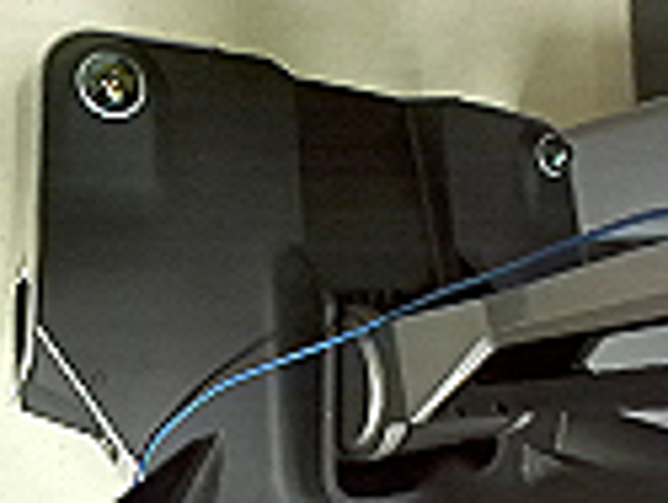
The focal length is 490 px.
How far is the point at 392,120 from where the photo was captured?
603 mm

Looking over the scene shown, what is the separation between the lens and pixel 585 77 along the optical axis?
3.987 ft

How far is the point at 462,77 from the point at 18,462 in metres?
1.01

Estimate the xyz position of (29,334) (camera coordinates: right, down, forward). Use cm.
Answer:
(-22.7, 6.2, 34.4)

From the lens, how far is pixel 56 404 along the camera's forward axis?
1.286 ft

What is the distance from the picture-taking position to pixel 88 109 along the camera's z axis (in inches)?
15.13

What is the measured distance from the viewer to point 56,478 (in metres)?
0.60

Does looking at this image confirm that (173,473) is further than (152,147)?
No

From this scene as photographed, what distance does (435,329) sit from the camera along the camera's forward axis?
37.7 centimetres

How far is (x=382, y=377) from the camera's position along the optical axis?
0.38 metres

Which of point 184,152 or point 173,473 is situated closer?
point 173,473

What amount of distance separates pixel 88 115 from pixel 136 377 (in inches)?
8.57

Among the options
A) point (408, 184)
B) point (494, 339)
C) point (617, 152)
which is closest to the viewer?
point (494, 339)

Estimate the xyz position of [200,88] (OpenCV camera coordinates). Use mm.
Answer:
(-122, -149, 434)

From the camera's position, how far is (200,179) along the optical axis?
421mm

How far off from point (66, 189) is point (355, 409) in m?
0.29

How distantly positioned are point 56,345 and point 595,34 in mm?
1368

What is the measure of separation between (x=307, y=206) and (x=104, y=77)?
0.22 meters

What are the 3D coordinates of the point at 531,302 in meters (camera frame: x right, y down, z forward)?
(0.142, 0.037, 0.363)

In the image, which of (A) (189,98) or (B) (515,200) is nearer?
(A) (189,98)

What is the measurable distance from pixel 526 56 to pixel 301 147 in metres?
0.82

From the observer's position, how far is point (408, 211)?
576mm

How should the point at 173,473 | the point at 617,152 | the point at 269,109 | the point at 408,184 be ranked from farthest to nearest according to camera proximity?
the point at 617,152, the point at 408,184, the point at 269,109, the point at 173,473
